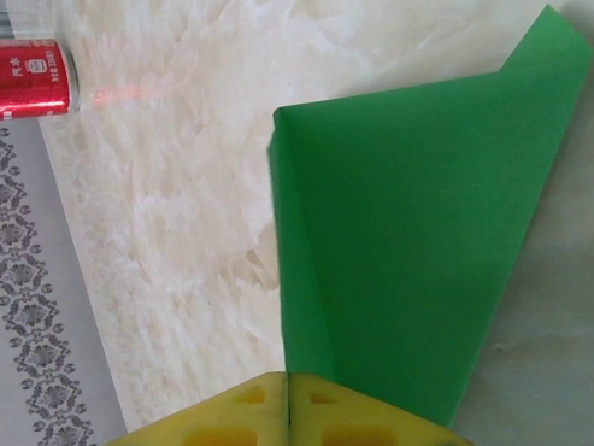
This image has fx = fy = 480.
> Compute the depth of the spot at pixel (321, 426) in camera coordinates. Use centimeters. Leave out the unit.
7.1
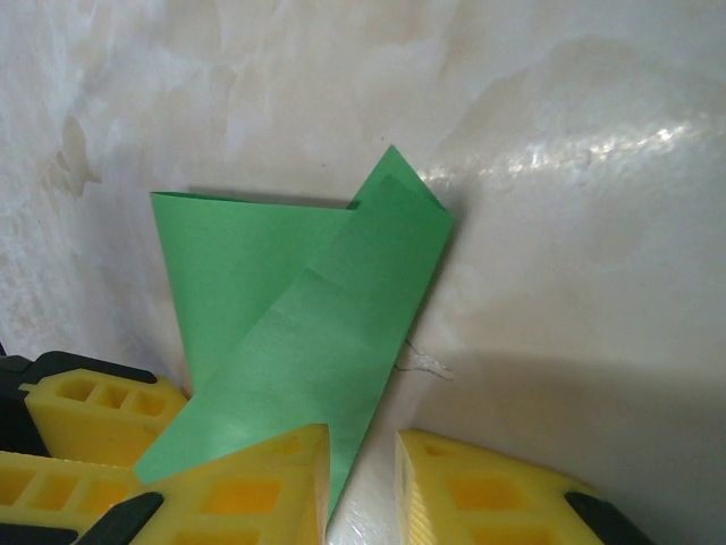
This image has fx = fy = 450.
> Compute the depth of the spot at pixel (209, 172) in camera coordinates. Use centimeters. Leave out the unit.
11.0
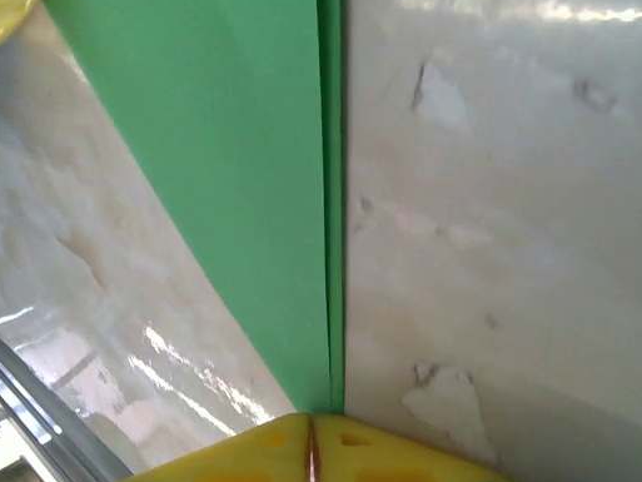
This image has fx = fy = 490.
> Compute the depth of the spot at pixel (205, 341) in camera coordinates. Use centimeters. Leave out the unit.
10.9
